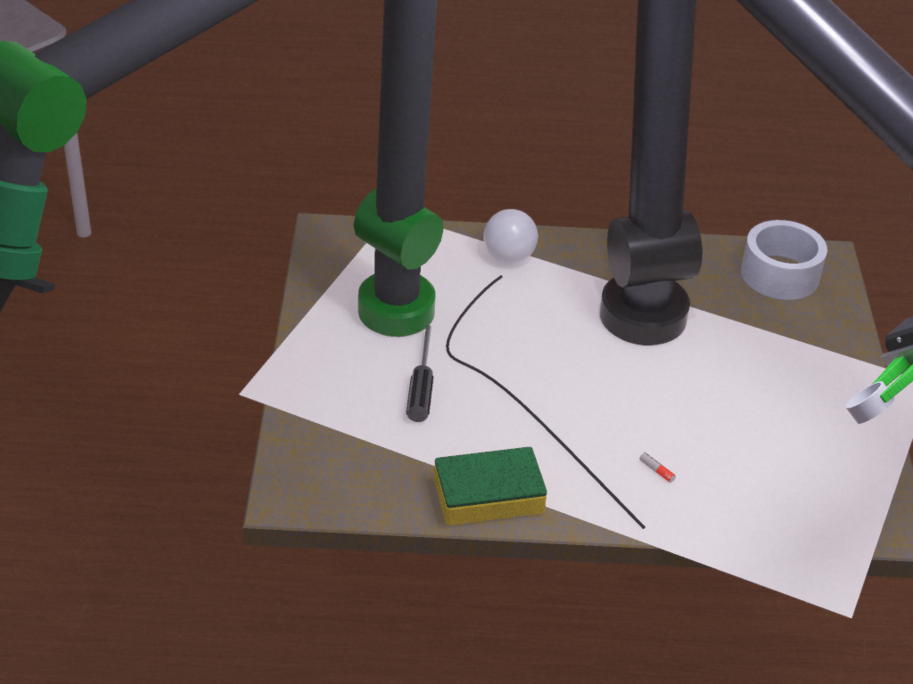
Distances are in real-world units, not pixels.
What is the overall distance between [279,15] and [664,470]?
8.009 ft

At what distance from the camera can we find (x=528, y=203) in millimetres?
3269

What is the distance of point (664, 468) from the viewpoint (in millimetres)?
1650

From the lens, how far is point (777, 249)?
1.946 metres

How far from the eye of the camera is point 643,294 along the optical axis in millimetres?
1786

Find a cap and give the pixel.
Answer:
[867, 403]

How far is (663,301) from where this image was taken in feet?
5.899

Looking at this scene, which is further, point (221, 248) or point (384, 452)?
point (221, 248)

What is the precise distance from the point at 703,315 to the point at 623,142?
1654mm

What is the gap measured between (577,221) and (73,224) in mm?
1032

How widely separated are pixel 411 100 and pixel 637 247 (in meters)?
0.313

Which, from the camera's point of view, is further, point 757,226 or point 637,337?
point 757,226

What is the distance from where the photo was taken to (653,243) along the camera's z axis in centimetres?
173.7

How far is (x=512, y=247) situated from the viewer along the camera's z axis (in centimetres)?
187.3

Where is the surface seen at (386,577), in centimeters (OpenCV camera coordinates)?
(-11.3, 37.9, 249.4)

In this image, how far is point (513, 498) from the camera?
1.580 metres

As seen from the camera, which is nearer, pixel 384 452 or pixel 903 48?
pixel 384 452

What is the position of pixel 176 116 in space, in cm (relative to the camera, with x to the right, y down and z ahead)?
(-62.3, -50.3, 345.6)
